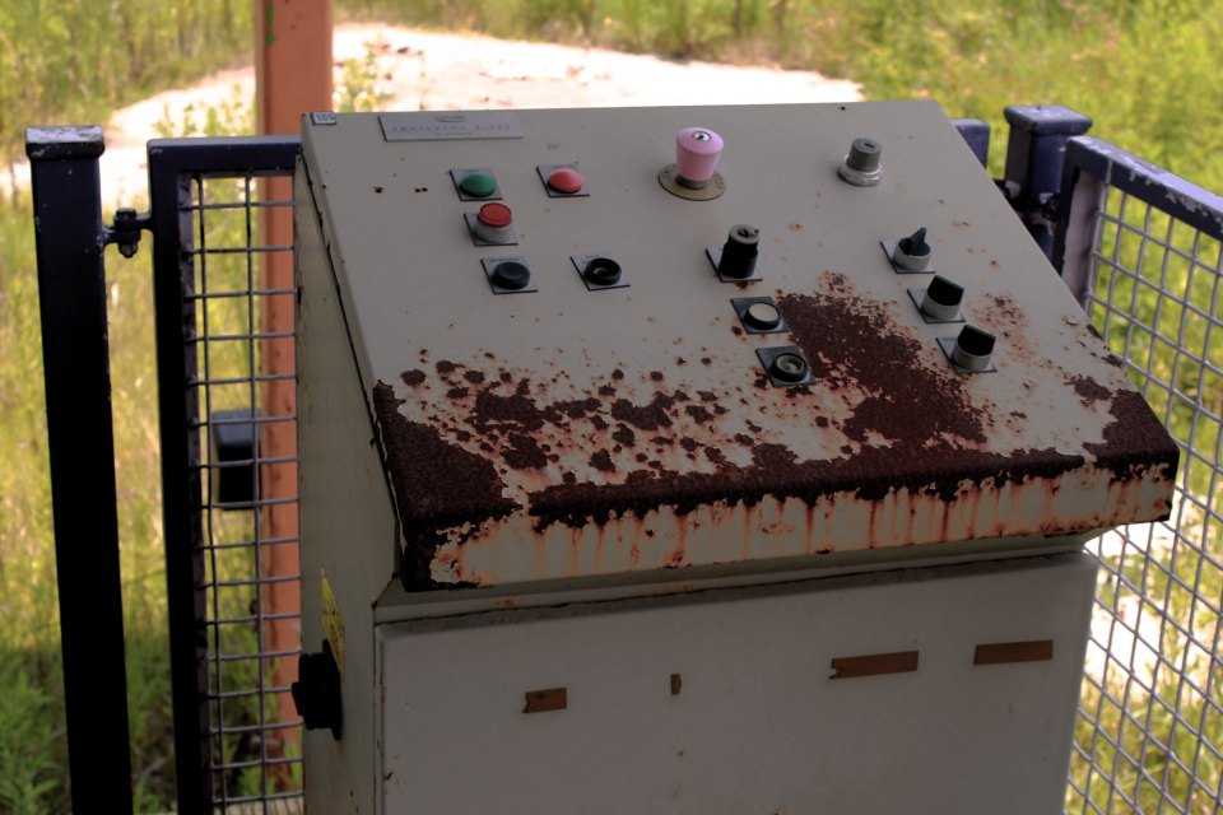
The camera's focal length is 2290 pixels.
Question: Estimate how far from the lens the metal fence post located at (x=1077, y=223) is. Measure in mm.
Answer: It's 2170 mm away.

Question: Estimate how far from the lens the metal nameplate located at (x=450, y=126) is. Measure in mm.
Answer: It's 1876 mm away.

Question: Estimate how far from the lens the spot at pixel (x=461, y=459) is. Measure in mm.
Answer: It's 1641 mm away.

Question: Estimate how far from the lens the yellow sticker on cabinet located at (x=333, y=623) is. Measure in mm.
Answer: It's 1923 mm away.

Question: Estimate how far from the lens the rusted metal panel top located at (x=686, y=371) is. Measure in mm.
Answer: It's 1731 mm away.

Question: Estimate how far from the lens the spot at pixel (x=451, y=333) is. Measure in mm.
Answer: It's 1715 mm away.

